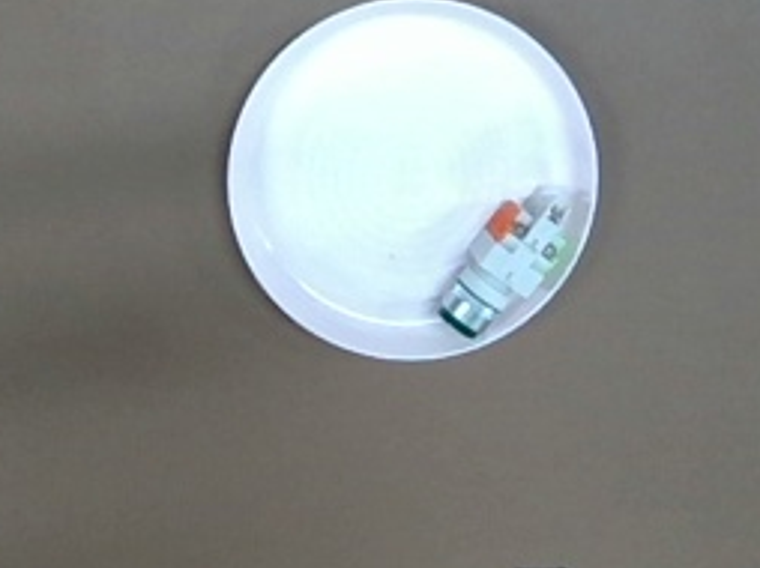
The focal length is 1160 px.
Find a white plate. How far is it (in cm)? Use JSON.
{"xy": [348, 156], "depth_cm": 59.5}
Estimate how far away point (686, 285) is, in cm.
60.0
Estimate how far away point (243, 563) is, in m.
0.633
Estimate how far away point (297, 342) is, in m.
0.614
